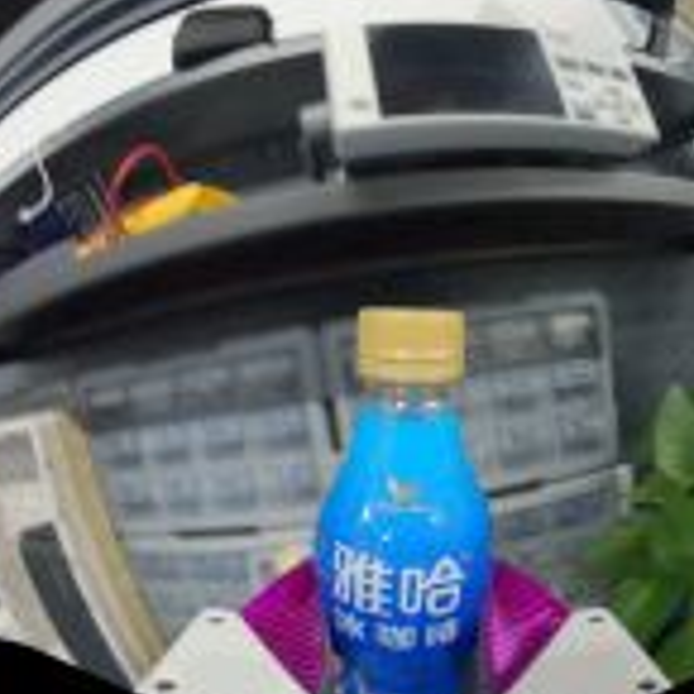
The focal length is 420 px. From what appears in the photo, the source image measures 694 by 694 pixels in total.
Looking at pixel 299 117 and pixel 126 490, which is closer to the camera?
pixel 126 490

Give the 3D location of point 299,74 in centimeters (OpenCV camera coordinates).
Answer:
(-6.1, -29.4, 37.7)

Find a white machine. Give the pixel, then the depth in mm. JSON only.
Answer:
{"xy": [485, 69], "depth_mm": 199}

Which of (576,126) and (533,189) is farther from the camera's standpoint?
(533,189)

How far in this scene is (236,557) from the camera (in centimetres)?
38.4

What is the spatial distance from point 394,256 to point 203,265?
0.215m

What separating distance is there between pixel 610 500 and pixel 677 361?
325 mm

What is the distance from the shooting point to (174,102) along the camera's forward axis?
1.228ft

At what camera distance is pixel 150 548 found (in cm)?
39.0

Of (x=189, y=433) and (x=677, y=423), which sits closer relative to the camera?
(x=677, y=423)

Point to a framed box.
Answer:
(31, 524)

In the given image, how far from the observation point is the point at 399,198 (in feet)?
0.768

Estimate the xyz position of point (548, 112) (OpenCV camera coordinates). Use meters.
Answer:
(0.113, -0.144, 0.198)

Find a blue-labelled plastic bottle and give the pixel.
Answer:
[399, 562]

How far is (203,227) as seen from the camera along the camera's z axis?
0.786ft

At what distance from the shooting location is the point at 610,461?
359 millimetres

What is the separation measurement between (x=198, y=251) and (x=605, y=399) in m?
0.386

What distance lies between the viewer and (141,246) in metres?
0.243

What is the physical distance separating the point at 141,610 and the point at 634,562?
0.522 metres

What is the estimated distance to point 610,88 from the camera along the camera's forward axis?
0.192m
